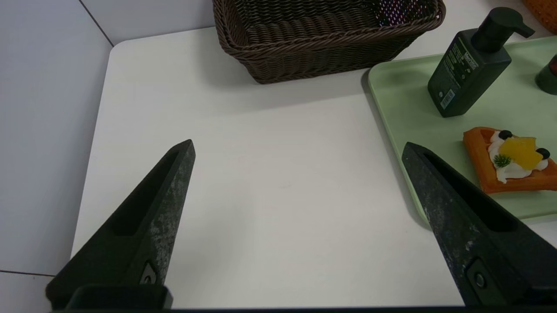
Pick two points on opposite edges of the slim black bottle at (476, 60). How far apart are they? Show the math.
True span ≈ 6.7 cm
Edge pixels: (453, 40), (496, 78)
Span in pixels = sqrt((496 - 453)^2 + (78 - 40)^2) = 57 px
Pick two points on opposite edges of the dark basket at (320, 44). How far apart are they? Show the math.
True span ≈ 26.5 cm
Edge pixels: (219, 41), (412, 41)
Span in pixels = 412 - 219 = 193 px
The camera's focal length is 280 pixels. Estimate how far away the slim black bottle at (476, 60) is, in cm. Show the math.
Depth = focal length * true span / span in pixels = 280 * 6.7 / 57 = 32.9 cm
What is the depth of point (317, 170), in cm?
37.2
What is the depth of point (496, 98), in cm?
40.5
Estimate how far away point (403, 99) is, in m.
0.414
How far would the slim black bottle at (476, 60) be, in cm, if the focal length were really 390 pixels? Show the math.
Depth = focal length * true span / span in pixels = 390 * 6.7 / 57 = 45.8 cm
